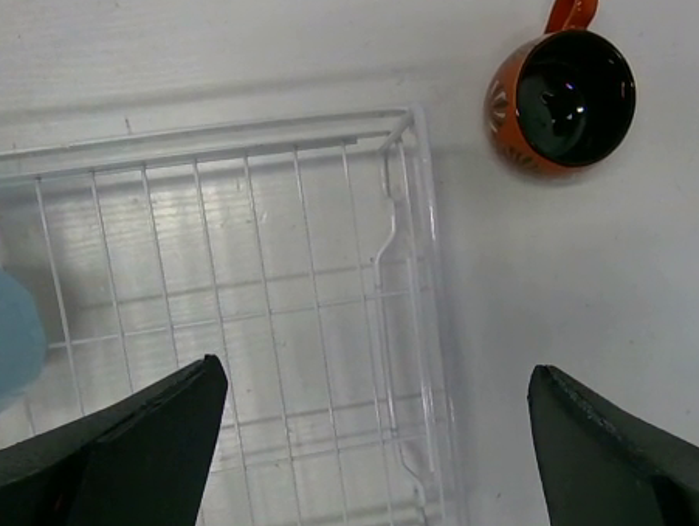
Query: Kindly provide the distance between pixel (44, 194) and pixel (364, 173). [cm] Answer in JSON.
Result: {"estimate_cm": 18.7}
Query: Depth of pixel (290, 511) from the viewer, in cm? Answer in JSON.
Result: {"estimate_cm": 38.3}
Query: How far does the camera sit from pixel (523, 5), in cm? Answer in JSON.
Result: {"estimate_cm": 38.3}
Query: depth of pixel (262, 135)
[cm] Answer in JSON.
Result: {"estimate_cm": 37.5}
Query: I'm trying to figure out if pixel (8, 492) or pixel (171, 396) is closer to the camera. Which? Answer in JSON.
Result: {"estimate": "pixel (8, 492)"}
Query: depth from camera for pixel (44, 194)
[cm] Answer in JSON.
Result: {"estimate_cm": 36.7}
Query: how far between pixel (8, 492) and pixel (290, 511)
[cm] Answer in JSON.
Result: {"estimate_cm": 33.6}
